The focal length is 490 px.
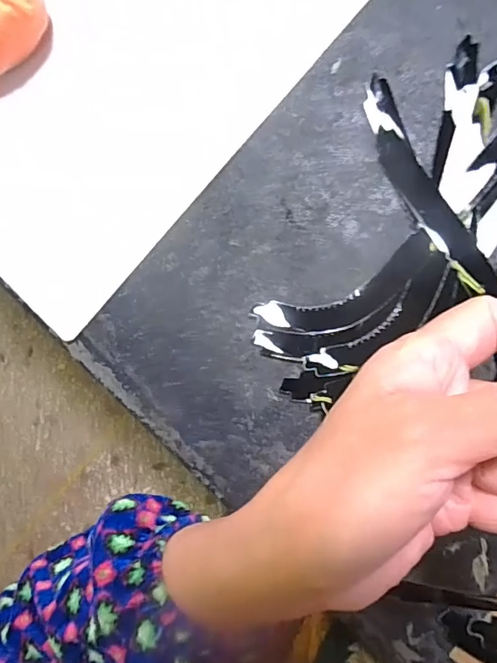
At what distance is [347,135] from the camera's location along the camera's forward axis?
0.313 metres

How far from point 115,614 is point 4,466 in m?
1.218

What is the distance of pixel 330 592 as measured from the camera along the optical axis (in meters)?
0.148

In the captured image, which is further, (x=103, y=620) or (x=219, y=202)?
(x=219, y=202)

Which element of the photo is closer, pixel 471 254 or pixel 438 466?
pixel 438 466

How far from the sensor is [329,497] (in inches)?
5.40

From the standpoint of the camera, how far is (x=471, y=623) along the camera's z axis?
28.0 centimetres

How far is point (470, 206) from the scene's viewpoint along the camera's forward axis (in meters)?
0.288

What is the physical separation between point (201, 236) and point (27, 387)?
3.442 feet

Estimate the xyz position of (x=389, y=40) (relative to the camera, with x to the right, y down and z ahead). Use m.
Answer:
(0.087, -0.179, 0.309)

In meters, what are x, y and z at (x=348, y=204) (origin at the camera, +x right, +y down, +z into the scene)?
(0.064, -0.079, 0.311)

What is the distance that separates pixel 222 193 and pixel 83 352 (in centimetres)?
14.5

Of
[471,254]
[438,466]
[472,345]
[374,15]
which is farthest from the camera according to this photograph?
[374,15]

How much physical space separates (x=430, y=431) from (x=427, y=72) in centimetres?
25.9

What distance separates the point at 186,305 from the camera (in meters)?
0.326

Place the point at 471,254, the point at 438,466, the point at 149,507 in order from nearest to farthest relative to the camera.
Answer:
1. the point at 438,466
2. the point at 149,507
3. the point at 471,254

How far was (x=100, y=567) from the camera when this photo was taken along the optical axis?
0.600ft

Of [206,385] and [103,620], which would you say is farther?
[206,385]

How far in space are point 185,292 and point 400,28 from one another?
21.1 cm

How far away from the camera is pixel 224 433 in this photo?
0.319 m

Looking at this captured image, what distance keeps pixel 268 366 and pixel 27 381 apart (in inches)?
41.85

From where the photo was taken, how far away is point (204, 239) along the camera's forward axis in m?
0.325

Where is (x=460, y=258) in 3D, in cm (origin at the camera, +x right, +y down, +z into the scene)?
(12.4, -4.2, 28.4)
